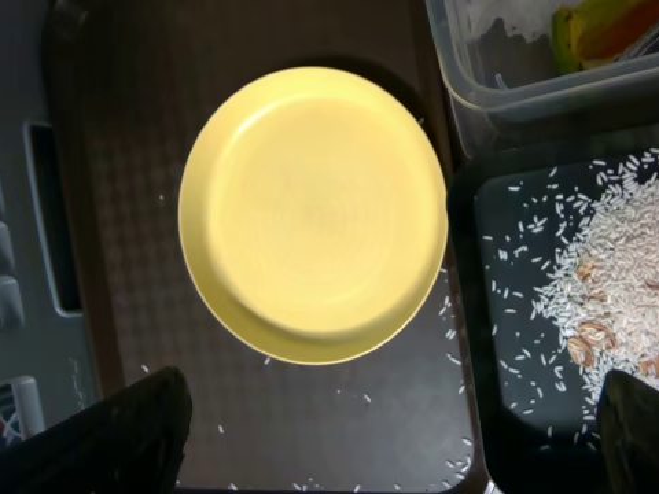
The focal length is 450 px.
Trimming one side off the image so that the part of the black tray near x=527, y=467 is cut out, which side goes, the left or right?
[A] right
[B] left
-> A
Which way should the camera turn, left or right, for the black tray near x=527, y=467 to still be visible after whatever is at the centre of the current view has left the frame?
[A] left
[B] right
-> B
